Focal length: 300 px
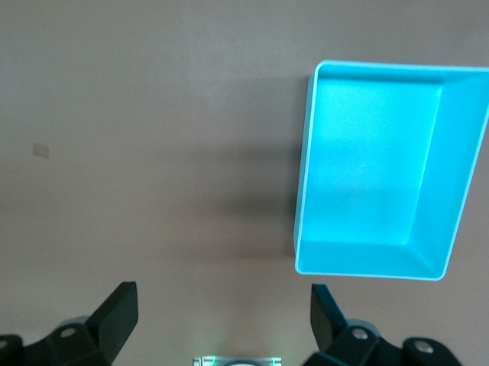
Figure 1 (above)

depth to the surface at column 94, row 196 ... 554 mm.
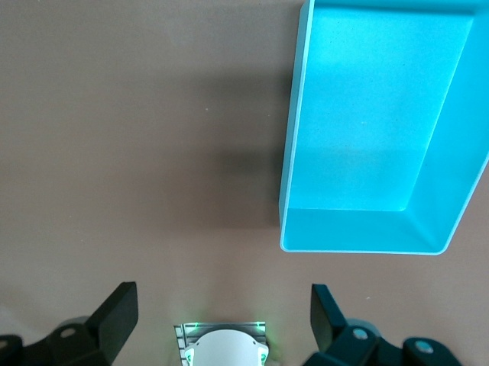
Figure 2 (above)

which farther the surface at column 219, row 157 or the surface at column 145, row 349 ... The surface at column 145, row 349.
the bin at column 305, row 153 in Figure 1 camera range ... 436 mm.
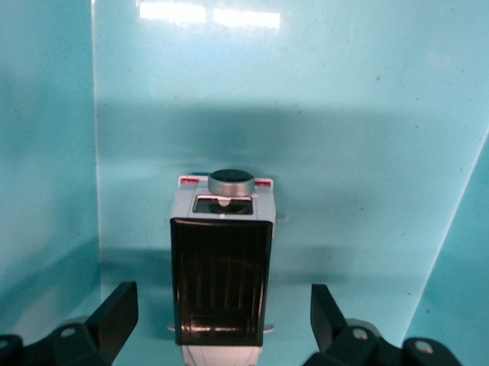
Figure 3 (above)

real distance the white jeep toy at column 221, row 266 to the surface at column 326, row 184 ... 81 mm.
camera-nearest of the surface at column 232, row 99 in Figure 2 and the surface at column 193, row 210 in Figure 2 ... The surface at column 232, row 99 in Figure 2.
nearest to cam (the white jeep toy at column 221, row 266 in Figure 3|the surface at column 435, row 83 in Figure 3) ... The white jeep toy at column 221, row 266 in Figure 3.
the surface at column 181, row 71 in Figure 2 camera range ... 393 mm.
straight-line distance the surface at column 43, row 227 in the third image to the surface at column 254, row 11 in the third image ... 137 mm.
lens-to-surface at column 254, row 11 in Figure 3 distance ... 142 mm.
